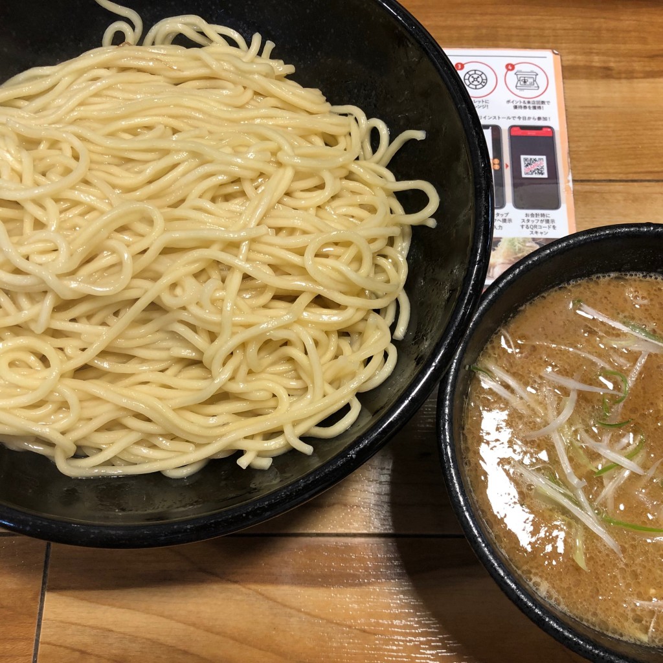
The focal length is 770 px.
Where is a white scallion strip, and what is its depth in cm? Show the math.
Pixel: (568, 505)
Edges: (518, 463), (621, 554)
Span in pixels = √((621 − 518)² + (554 − 463)²) = 137 px
Real span ≈ 4.6 cm
Distance from the camera = focal length × real span ÷ span in pixels = 770 × 4.6 ÷ 137 = 25.9 cm
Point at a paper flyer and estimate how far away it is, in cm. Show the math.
Pixel: (522, 146)
Edges: (508, 50), (534, 247)
Span in pixels = √((534 − 508)² + (247 − 50)²) = 199 px
Real span ≈ 9.0 cm
Distance from the camera = focal length × real span ÷ span in pixels = 770 × 9.0 ÷ 199 = 34.8 cm
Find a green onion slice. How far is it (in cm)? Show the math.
Pixel: (627, 456)
Edges: (595, 476), (643, 443)
Span in pixels = √((643 − 595)² + (476 − 443)²) = 58 px
Real span ≈ 2.0 cm
Distance from the camera = focal length × real span ÷ span in pixels = 770 × 2.0 ÷ 58 = 26.6 cm
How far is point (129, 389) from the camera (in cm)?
26.4
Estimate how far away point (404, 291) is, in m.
0.286
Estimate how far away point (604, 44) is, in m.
0.370
